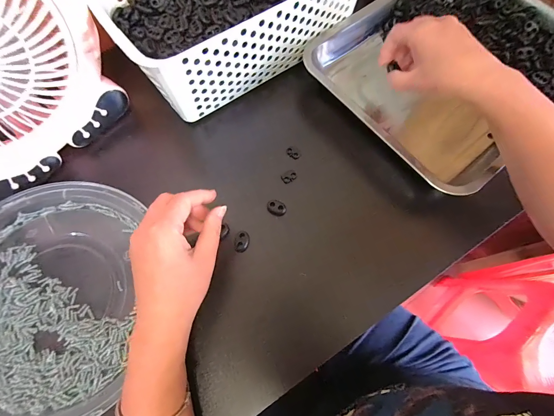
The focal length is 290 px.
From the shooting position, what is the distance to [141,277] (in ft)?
0.783

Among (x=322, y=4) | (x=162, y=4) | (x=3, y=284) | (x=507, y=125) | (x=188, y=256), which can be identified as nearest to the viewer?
(x=188, y=256)

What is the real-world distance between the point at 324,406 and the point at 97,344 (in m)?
0.323

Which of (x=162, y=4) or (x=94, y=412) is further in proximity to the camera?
(x=162, y=4)

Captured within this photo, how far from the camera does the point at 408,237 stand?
0.434 metres

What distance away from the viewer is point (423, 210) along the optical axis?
1.373 feet

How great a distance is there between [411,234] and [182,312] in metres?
0.336

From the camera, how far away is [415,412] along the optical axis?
216 mm

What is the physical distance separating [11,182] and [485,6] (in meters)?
0.693

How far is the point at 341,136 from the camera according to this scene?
43.3cm

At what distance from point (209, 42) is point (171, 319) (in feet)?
0.863

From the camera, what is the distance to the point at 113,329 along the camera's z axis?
11.63 inches

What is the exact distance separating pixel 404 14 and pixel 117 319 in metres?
0.557

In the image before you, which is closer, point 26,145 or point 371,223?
point 26,145

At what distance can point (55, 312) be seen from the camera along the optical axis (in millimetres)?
300

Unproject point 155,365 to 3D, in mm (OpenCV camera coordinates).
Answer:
(-95, 122, 229)

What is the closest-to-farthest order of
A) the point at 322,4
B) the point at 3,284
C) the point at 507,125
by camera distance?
the point at 507,125
the point at 3,284
the point at 322,4

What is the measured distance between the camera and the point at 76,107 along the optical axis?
1.145 feet

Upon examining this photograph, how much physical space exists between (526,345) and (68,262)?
81.4 centimetres

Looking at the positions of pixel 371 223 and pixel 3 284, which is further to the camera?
pixel 371 223

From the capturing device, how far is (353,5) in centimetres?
39.7

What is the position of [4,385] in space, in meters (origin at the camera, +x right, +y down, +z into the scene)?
(-0.258, 0.168, 0.279)

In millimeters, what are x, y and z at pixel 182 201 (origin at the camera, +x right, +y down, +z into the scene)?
(-79, -6, 249)
